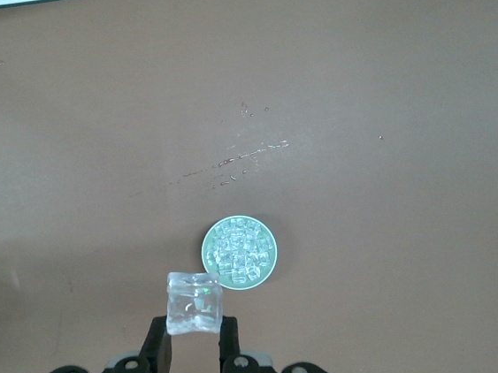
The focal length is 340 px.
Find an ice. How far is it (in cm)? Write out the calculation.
Location: (194, 293)
Edge pixels: (194, 273), (194, 331)
Apparent span = 331 - 273 = 58 px
True span ≈ 2.7 cm
Depth = focal length * true span / apparent span = 340 * 2.7 / 58 = 15.8 cm
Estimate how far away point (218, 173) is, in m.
0.65
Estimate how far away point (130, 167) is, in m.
0.65
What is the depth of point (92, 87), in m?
0.64
